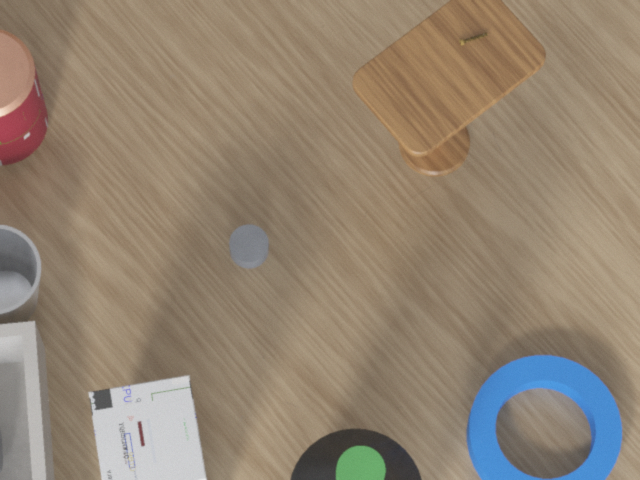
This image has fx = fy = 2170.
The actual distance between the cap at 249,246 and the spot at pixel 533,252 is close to 0.22m.
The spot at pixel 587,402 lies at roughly 1.64m from the camera.
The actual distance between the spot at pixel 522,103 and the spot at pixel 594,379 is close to 0.24m.
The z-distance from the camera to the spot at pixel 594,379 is 1.65m.
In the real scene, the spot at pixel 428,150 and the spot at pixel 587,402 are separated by 0.24m, point to point.
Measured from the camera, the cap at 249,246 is 1.68m away.
